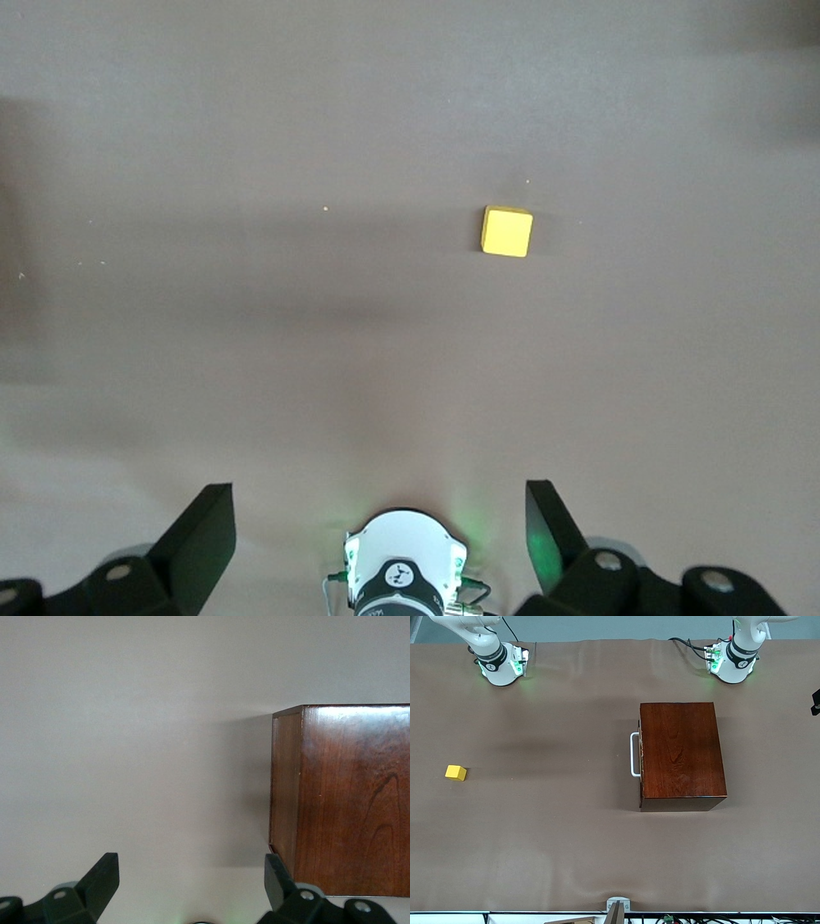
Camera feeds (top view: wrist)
Q1. Where is the block seen at <508, 231> relative to my fingertips, in my own frame?
A1. right by 123 millimeters, up by 102 millimeters and forward by 415 millimeters

